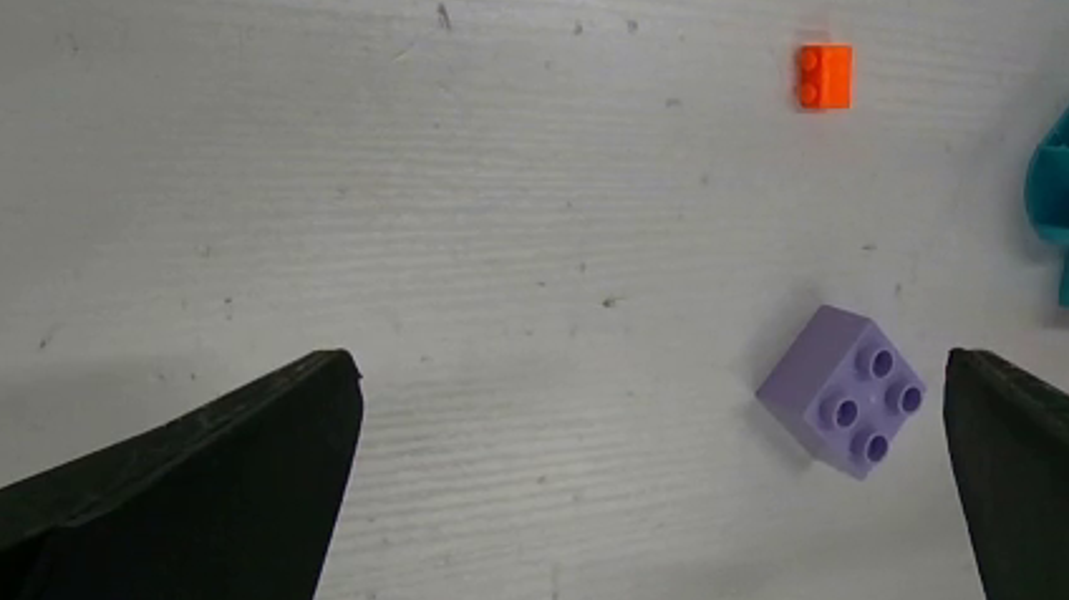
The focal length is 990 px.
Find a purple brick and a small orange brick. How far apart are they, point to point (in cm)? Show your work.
Purple brick: at (840, 389), depth ≈ 24.8 cm
Small orange brick: at (823, 61), depth ≈ 24.4 cm
Offset across the image ≈ 8.2 cm
Depth offset = 24.8 - 24.4 = 0.4 cm
Straight-line distance = √(offset across the image² + depth offset²) = √(8.2² + 0.4²) = 8.2 cm
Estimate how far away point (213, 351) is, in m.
0.184
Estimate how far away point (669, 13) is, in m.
0.225
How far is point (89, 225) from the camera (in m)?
0.169
